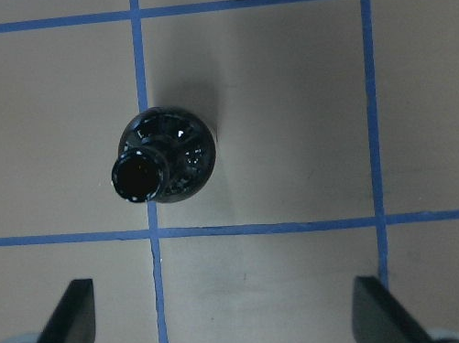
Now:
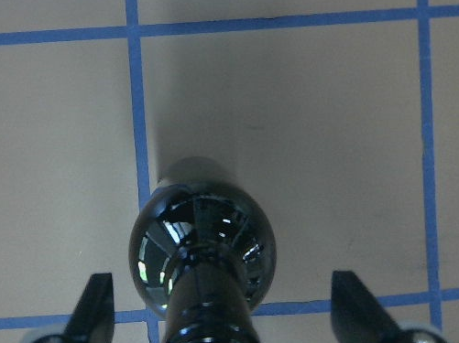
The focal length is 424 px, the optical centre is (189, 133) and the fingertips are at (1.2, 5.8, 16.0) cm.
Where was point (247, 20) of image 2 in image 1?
[224, 2]
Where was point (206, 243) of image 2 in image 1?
[163, 136]
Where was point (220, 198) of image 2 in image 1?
[180, 118]
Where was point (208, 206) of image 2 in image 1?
[169, 120]
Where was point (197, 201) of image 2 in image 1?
[162, 117]
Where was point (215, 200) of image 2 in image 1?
[176, 118]
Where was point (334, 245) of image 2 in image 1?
[296, 178]
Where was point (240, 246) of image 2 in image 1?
[187, 146]
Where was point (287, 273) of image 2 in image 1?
[258, 200]
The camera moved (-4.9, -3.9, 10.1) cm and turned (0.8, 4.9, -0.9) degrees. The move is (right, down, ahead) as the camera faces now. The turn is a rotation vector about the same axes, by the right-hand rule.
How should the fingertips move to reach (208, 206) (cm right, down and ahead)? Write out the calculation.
Match in image 1: (169, 120)
Lens distortion: small
With the camera's turn undone = (169, 120) rotated by (-0.8, -4.9, 0.9) degrees = (133, 125)
Shift in y = 125 - 206 = -81 px
Pixels from centre = 125 - 133 = -8 px
Depth = (focal length × move down - pixels from centre × move ahead) / shift = (424 × (-3.9) - (-8) × 10.1) / (-81) = (-1653.6 - (-80.8)) / (-81) = -1572.8 / (-81) = 19.4 cm
Right of the camera = (x - centre x) × depth / focal length = (208 - 189) × 19.4 / 424 = 0.9 cm
Down from the camera = (y - centre y) × depth / focal length = (206 - 133) × 19.4 / 424 = 3.3 cm
From the fingertips = (right, down, depth) - fingertips = (0.9, 3.3, 19.4) - (1.2, 5.8, 16.0) = (-0.3, -2.5, 3.4) cm
Between the fingers? no
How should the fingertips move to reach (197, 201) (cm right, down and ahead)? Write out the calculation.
Match in image 1: (162, 117)
Lens distortion: small
With the camera's turn undone = (162, 117) rotated by (-0.8, -4.9, 0.9) degrees = (126, 122)
Shift in y = 122 - 201 = -79 px
Pixels from centre = 122 - 133 = -11 px
Depth = (focal length × move down - pixels from centre × move ahead) / shift = (424 × (-3.9) - (-11) × 10.1) / (-79) = (-1653.6 - (-111.1)) / (-79) = -1542.5 / (-79) = 19.5 cm
Right of the camera = (x - centre x) × depth / focal length = (197 - 189) × 19.5 / 424 = 0.4 cm
Down from the camera = (y - centre y) × depth / focal length = (201 - 133) × 19.5 / 424 = 3.1 cm
From the fingertips = (right, down, depth) - fingertips = (0.4, 3.1, 19.5) - (1.2, 5.8, 16.0) = (-0.8, -2.7, 3.5) cm
Between the fingers? no
